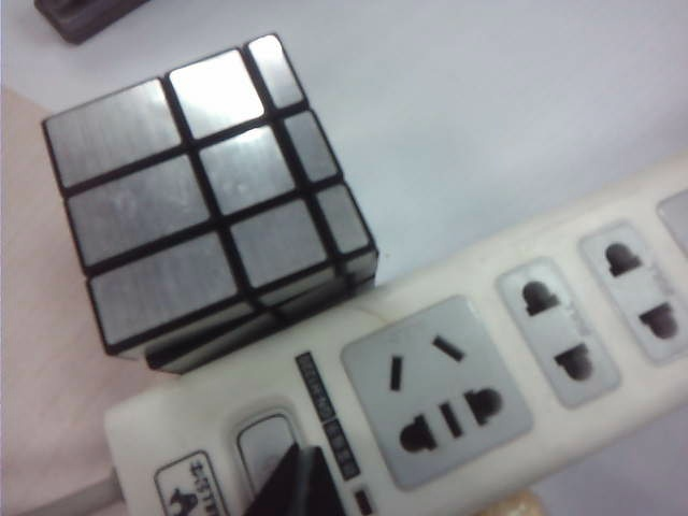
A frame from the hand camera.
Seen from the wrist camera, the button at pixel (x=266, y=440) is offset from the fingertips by 1.0 centimeters left.
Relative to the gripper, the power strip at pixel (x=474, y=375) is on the right.
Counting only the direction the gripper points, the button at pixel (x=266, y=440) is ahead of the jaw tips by 1.1 centimeters.
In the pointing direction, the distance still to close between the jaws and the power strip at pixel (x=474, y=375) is 2.1 centimeters.
